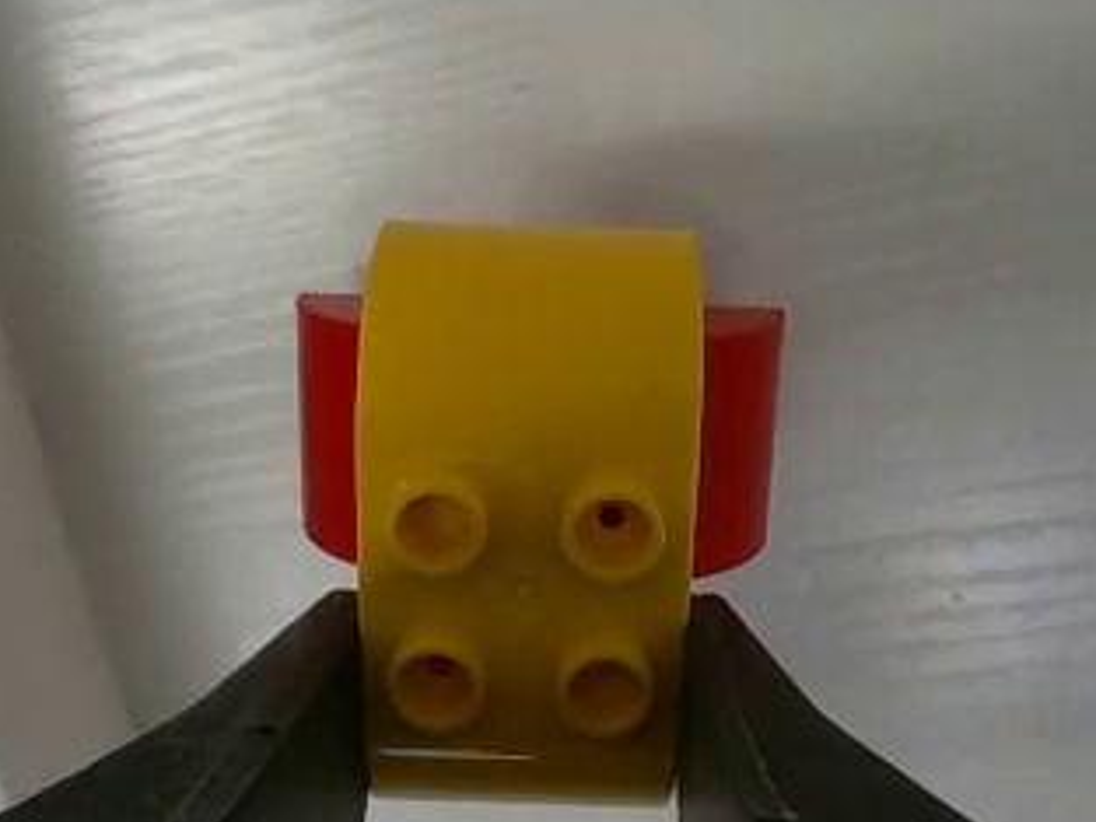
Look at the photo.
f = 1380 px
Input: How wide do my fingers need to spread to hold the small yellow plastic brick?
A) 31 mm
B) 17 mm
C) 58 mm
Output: A)
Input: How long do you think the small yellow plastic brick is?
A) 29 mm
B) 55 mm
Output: B)
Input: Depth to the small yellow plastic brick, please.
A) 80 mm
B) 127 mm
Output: B)
